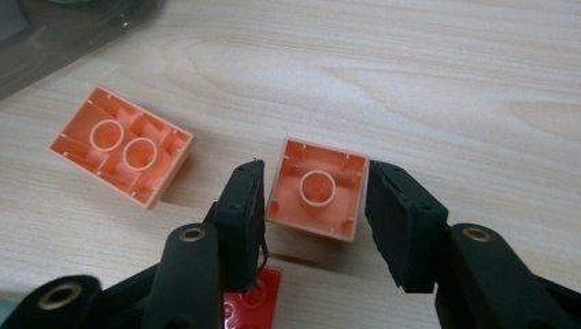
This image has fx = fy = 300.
Can I get the width of the longer orange brick at <122, 145>, in centimeters? Digits only.

3.0

What's the depth to the red brick at <256, 302>, in centimeters? Digits only.

9.9

